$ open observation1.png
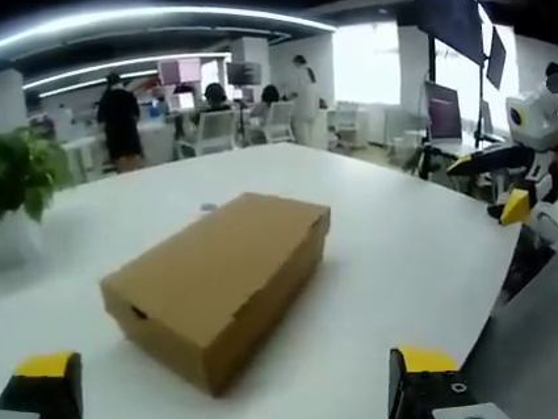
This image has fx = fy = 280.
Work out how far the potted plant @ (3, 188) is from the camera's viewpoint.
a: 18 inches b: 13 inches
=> b: 13 inches
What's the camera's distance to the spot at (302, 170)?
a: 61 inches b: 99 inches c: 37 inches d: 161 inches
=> c: 37 inches
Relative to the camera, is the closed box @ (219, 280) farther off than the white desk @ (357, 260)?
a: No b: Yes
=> a: No
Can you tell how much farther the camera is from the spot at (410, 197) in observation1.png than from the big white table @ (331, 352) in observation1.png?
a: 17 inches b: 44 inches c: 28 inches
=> a: 17 inches
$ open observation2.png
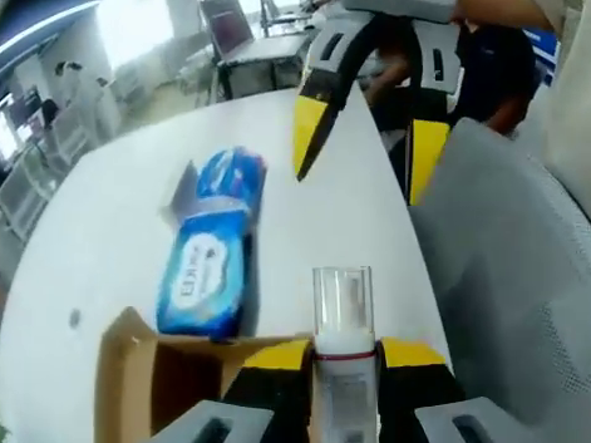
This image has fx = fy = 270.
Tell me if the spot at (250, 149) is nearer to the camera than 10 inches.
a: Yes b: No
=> b: No
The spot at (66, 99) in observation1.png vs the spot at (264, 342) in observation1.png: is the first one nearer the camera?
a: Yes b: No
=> b: No
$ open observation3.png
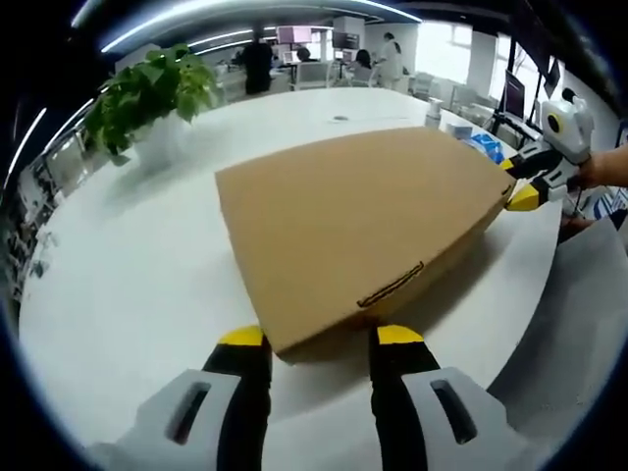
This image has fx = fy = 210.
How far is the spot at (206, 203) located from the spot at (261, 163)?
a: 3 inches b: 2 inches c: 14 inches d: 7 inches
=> d: 7 inches
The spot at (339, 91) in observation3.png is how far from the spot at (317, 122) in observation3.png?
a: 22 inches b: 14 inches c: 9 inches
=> a: 22 inches
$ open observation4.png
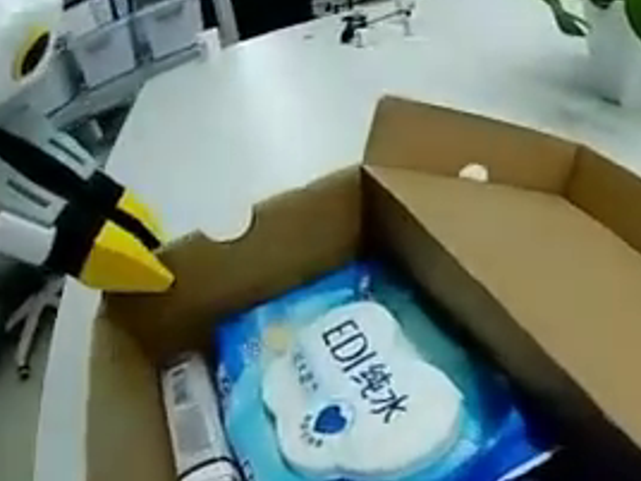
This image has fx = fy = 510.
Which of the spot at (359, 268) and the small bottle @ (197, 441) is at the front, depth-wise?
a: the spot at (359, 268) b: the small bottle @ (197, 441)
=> b: the small bottle @ (197, 441)
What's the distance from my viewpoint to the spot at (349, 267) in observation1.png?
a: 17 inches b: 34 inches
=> a: 17 inches
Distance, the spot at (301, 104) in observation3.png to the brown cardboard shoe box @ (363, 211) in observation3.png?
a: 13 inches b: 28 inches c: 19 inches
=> b: 28 inches
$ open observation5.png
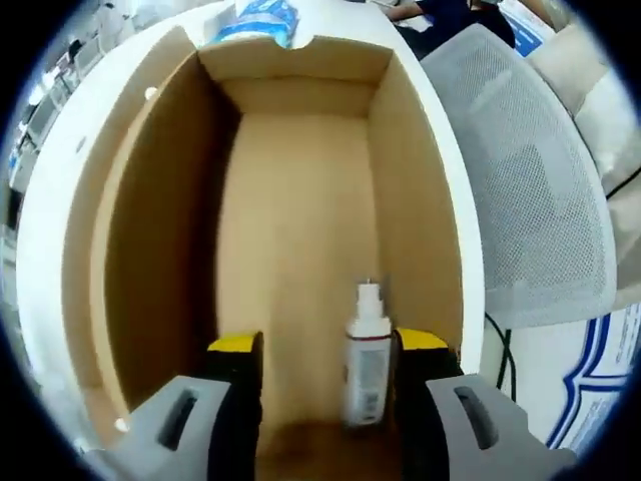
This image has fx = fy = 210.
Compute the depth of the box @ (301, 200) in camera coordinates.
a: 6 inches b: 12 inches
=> a: 6 inches
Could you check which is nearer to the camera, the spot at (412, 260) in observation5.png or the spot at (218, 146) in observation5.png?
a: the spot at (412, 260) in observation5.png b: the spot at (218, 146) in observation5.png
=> a: the spot at (412, 260) in observation5.png
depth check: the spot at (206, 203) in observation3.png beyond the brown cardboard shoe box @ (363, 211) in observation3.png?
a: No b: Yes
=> b: Yes
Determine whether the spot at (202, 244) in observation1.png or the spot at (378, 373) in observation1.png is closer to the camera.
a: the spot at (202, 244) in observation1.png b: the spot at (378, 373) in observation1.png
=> b: the spot at (378, 373) in observation1.png
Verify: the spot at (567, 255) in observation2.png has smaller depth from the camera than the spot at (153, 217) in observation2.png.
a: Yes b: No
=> a: Yes
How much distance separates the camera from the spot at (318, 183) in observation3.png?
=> 5 inches
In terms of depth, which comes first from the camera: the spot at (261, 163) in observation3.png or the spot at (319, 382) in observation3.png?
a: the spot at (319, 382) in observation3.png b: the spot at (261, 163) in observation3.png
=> a: the spot at (319, 382) in observation3.png
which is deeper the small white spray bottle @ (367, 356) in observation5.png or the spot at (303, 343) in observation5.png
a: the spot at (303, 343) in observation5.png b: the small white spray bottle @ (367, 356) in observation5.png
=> a: the spot at (303, 343) in observation5.png
